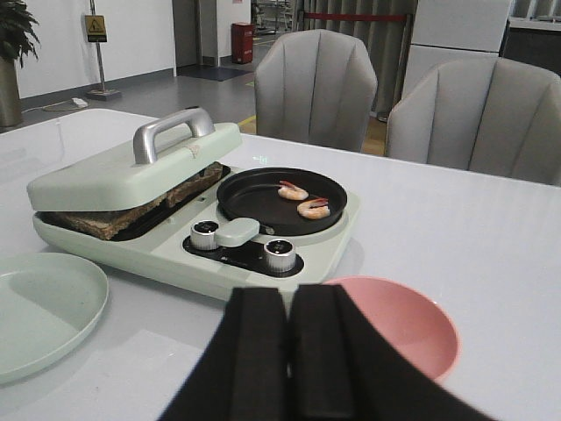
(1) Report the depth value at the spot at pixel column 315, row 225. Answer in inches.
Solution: 19 inches
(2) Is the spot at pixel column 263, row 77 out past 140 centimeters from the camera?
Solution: Yes
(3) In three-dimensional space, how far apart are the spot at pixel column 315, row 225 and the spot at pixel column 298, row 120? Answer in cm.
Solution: 142 centimeters
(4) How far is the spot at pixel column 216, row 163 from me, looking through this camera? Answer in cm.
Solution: 63 centimeters
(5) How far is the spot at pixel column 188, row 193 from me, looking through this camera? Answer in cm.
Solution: 57 centimeters
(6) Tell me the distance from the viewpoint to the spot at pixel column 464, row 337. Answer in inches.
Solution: 17 inches
